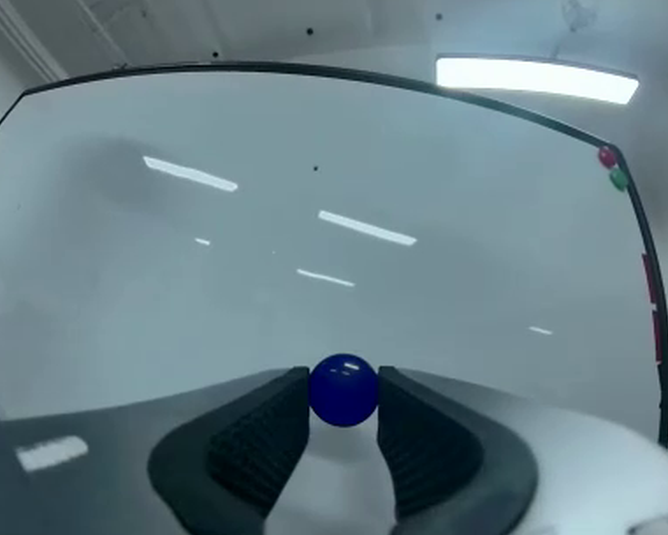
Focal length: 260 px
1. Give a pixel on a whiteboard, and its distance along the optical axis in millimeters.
<306, 210>, 207 mm
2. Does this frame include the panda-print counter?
No
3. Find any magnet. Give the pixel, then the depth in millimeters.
<345, 389>, 112 mm
